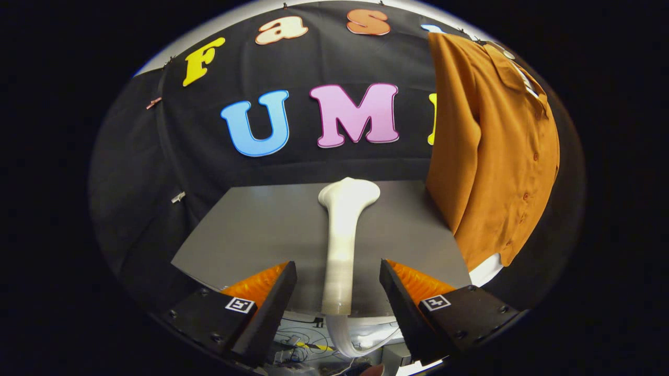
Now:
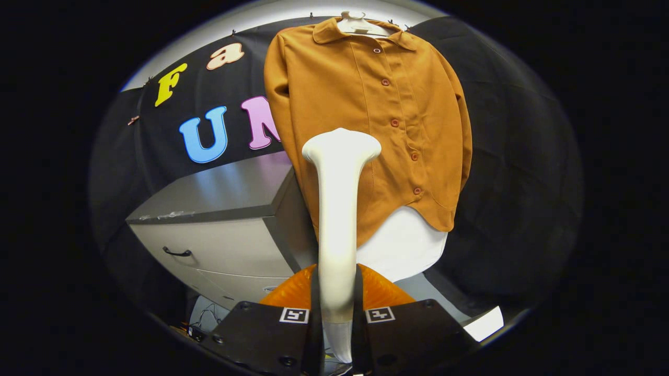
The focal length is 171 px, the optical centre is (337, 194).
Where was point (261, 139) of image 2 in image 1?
[333, 137]
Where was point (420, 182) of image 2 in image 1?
[515, 237]
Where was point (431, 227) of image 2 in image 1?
[500, 264]
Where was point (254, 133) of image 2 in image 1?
[325, 129]
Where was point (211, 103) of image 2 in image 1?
[267, 85]
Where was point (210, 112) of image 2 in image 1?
[266, 96]
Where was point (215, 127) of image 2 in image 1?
[273, 115]
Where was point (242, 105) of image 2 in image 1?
[312, 93]
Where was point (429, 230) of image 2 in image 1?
[498, 265]
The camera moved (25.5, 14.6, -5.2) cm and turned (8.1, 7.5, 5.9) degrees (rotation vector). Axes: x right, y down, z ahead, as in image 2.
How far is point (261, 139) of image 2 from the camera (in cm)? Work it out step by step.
Same point in image 1: (333, 137)
Lens distortion: too large to triangulate
Depth by eye ≈ 76.1 cm
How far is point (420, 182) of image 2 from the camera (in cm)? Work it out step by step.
Same point in image 1: (515, 237)
Lens distortion: too large to triangulate
Depth by eye ≈ 32.6 cm
